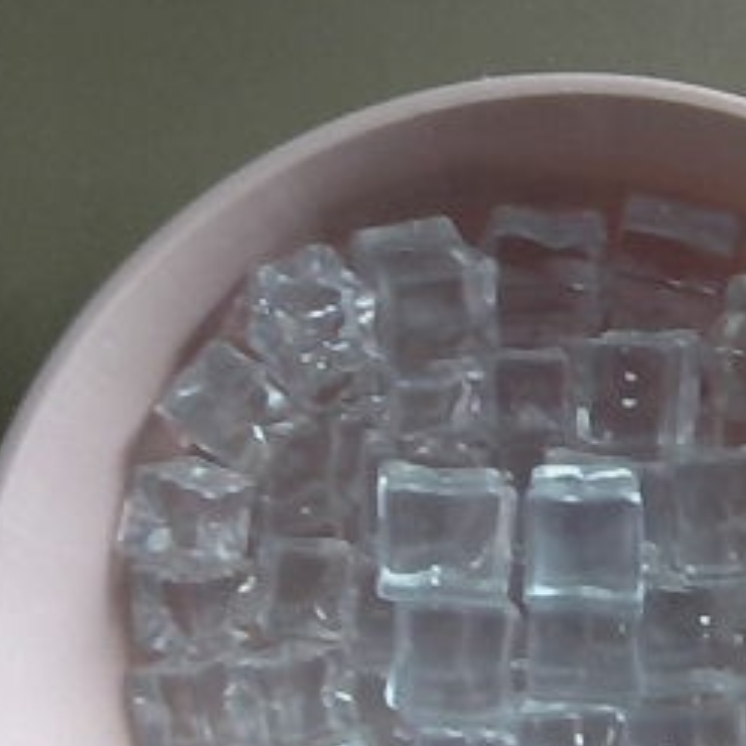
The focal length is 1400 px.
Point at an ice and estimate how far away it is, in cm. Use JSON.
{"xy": [584, 508], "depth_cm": 26.7}
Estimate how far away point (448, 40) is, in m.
0.32
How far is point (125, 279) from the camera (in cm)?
22.0
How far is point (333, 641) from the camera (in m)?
0.27
